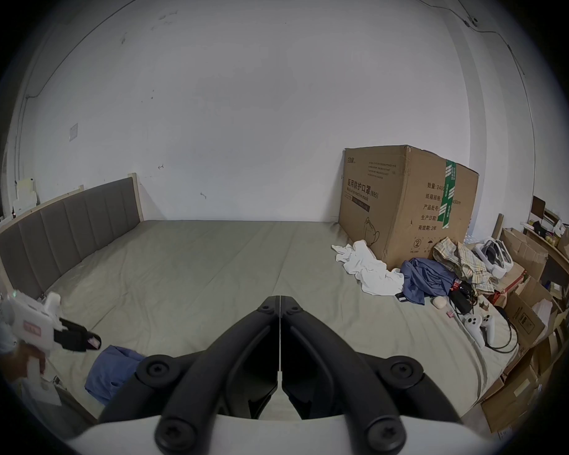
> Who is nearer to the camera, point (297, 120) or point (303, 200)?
Point (297, 120)
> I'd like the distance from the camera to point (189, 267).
61.7 centimetres
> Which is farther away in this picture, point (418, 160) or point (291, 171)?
Point (291, 171)
